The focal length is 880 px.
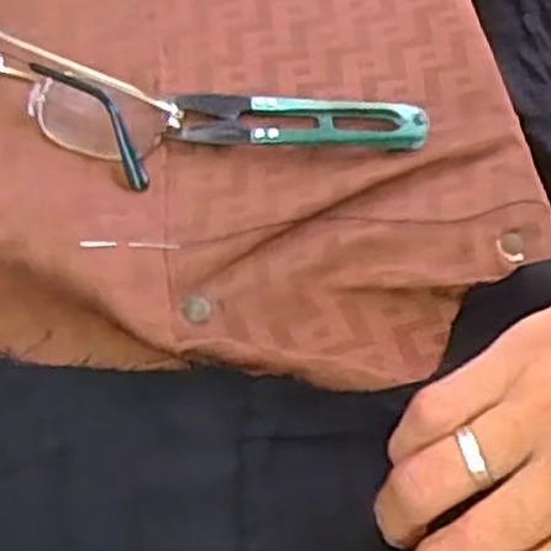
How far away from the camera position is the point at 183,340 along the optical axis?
299mm

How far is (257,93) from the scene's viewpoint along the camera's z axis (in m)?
0.359

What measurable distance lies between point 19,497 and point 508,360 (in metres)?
0.160

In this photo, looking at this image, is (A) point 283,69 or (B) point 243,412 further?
(A) point 283,69

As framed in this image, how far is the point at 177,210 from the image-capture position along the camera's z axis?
0.330m

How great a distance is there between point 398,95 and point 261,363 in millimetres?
132

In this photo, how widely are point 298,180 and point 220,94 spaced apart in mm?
50

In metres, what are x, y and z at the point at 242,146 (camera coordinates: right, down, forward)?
(-0.012, -0.050, 0.343)

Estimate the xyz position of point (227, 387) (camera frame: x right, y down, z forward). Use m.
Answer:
(-0.016, 0.038, 0.299)

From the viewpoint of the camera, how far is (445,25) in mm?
372

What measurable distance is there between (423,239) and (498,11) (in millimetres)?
234

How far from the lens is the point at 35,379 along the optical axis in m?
0.302

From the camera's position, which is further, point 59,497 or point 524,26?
point 524,26

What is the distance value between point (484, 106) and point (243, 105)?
97mm

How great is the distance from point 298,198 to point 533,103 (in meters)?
0.204

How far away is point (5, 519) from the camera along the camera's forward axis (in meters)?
0.281

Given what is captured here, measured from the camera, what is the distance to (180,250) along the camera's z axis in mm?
324

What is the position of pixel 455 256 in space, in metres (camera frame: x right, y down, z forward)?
(0.068, -0.007, 0.327)

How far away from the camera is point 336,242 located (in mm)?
324

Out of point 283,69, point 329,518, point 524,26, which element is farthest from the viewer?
point 524,26

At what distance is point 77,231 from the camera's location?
313 millimetres

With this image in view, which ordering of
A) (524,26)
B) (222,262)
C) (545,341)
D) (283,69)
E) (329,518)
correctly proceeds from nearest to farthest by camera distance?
(545,341) < (329,518) < (222,262) < (283,69) < (524,26)

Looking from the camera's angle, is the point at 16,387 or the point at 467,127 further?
the point at 467,127
